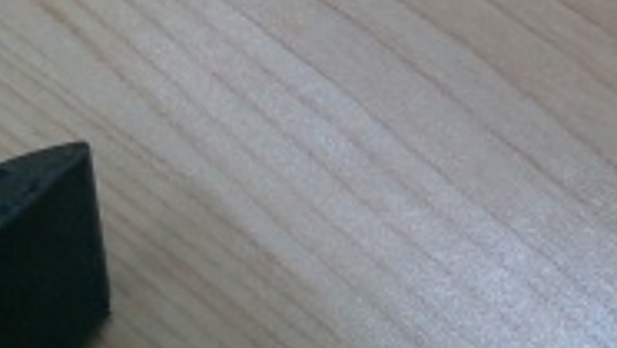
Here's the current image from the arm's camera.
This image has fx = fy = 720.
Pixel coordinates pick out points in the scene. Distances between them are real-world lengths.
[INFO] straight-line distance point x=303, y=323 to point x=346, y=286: 0.7 cm
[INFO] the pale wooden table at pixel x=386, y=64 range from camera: 11.0 cm
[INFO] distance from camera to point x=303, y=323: 9.6 cm
